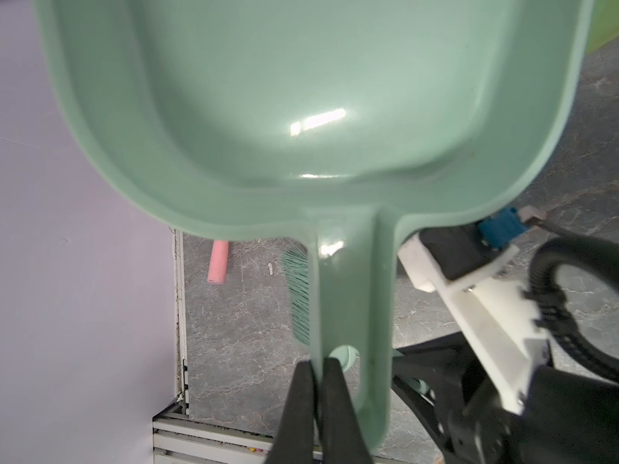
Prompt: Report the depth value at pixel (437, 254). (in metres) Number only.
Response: 0.139

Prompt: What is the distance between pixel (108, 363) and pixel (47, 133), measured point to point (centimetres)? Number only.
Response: 31.6

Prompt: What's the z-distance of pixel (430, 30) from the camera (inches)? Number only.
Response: 3.3

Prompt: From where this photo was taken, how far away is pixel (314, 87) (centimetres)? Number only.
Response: 8.6

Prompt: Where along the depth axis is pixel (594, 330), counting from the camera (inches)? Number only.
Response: 10.6

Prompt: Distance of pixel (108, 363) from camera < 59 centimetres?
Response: yes

